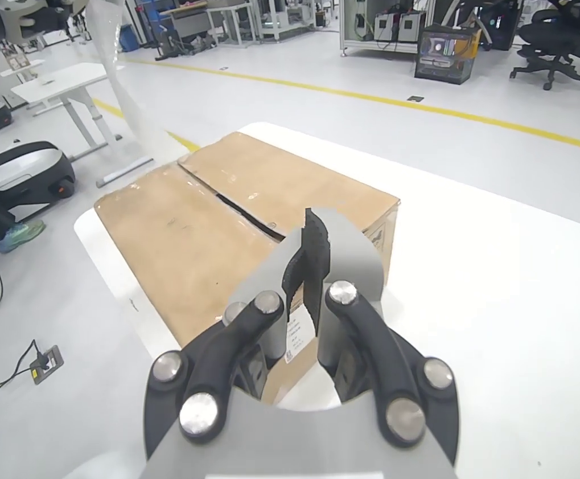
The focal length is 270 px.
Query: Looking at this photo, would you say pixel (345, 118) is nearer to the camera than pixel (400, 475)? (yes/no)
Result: no
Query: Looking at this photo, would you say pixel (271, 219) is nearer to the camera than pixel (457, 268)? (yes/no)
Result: yes
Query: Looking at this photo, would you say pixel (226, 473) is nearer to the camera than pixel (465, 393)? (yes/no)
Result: yes
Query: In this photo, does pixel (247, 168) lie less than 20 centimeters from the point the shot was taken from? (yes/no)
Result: no
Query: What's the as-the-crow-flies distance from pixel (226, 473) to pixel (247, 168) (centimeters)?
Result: 34 centimeters
